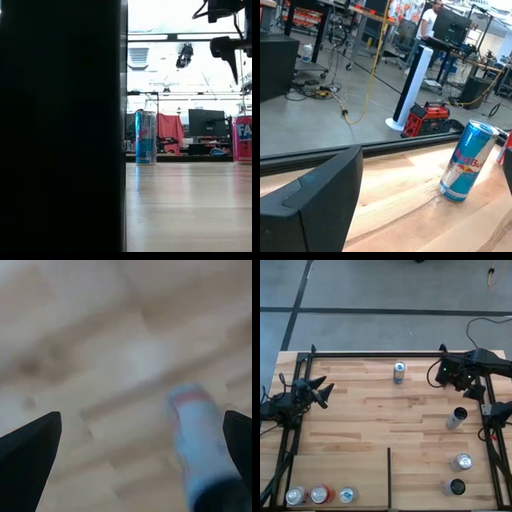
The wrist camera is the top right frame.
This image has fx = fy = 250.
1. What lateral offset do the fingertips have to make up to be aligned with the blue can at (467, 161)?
7.5 centimetres to the right, more or less.
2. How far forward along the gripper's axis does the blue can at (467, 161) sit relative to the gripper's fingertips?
The blue can at (467, 161) is 24.7 centimetres ahead.
